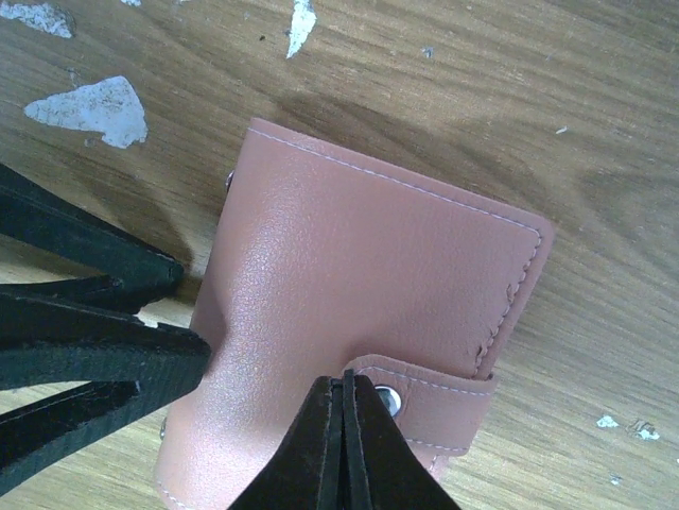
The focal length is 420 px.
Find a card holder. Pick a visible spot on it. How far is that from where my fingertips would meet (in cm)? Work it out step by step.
Where the fingertips would meet: at (343, 399), depth: about 9.6 cm
Card holder: at (352, 260), depth: about 9.6 cm
Ahead = object depth - fingertip depth = 9.6 - 9.6 = 0.0 cm
Right of the fingertips: about 0.2 cm
Down from the fingertips: about -3.2 cm
Straight-line distance = sqrt(ahead^2 + right^2 + down^2) = sqrt(0.0^2 + 0.2^2 + (-3.2)^2) = 3.2 cm
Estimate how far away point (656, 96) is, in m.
0.102
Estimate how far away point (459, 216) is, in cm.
9.3
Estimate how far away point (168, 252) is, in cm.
11.9
